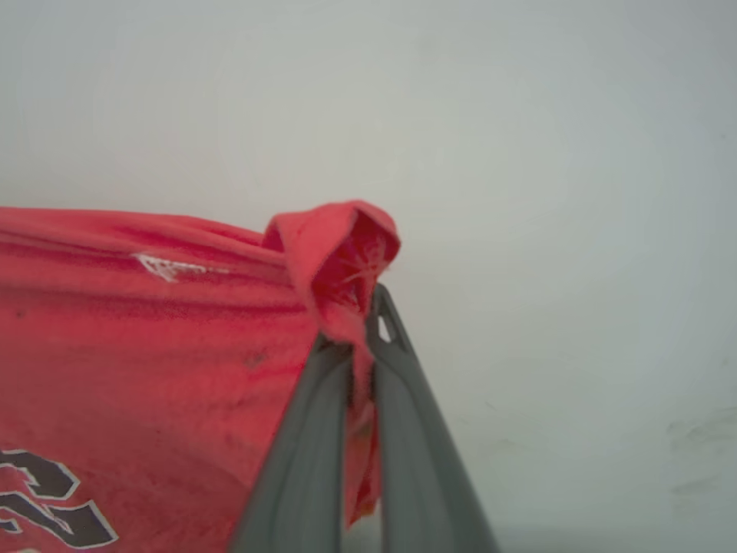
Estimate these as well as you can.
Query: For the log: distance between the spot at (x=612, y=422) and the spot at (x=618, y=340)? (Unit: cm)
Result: 10.1
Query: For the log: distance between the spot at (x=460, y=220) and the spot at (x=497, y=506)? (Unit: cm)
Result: 36.0
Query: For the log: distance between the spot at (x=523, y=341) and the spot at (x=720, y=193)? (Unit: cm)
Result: 19.0
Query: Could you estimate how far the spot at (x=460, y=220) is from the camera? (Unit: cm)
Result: 30.7
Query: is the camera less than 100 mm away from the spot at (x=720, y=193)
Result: nope
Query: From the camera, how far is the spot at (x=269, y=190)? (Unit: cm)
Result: 30.7
